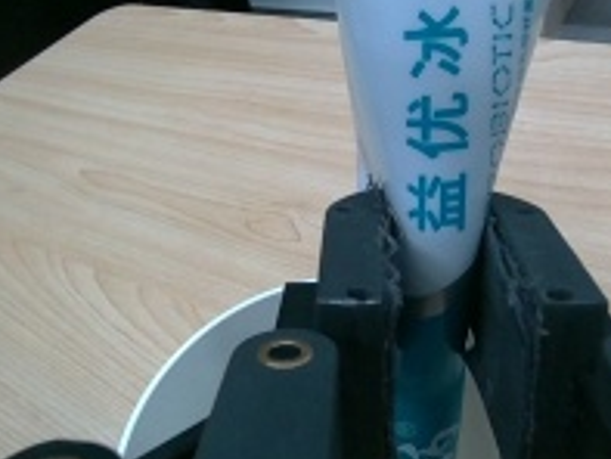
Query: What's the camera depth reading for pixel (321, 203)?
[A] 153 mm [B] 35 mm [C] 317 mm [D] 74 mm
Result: [C] 317 mm
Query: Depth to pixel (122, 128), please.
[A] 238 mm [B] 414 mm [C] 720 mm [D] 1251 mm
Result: [B] 414 mm
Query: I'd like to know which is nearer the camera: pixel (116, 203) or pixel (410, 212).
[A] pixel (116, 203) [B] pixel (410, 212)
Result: [B] pixel (410, 212)
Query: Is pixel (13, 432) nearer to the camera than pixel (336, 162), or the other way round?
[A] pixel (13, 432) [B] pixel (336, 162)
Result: [A] pixel (13, 432)
